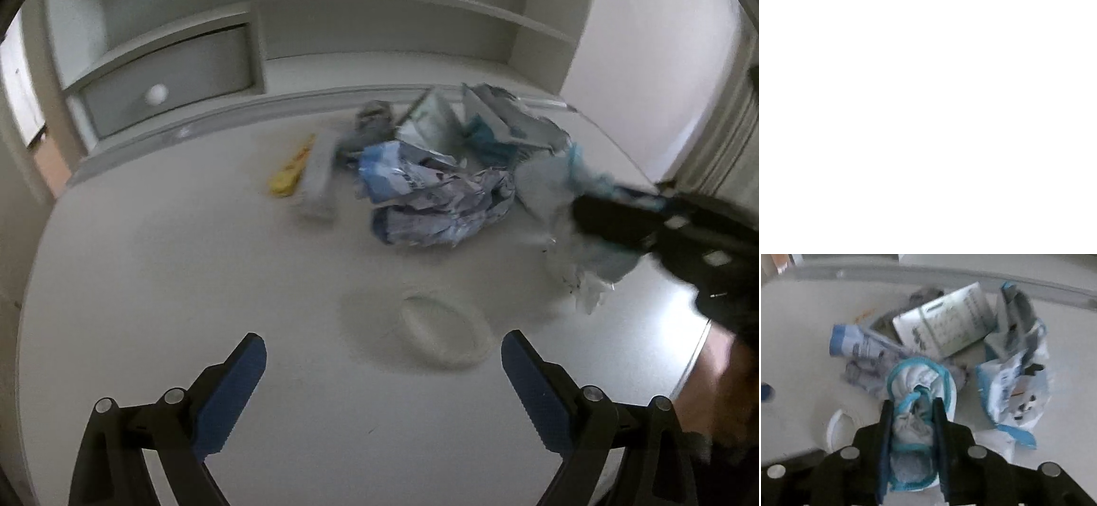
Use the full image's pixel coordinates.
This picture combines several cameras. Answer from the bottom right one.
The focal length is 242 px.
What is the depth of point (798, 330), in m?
0.30
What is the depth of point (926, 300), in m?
0.26
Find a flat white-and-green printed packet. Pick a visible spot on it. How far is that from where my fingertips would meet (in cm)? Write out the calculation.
Where the fingertips would meet: at (915, 416), depth ≈ 12.9 cm
Flat white-and-green printed packet: at (947, 324), depth ≈ 23.2 cm
Forward = object depth - fingertip depth = 23.2 - 12.9 = 10.3 cm
Right of the fingertips ≈ 3.3 cm
Down from the fingertips ≈ -6.1 cm
Total distance = sqrt(forward^2 + right^2 + down^2) = sqrt(10.3^2 + 3.3^2 + (-6.1)^2) = 12.4 cm
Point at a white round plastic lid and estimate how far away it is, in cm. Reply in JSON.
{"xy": [837, 426], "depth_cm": 20.0}
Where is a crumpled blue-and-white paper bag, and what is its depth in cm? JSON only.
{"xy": [1007, 388], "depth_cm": 15.3}
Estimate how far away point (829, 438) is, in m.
0.19
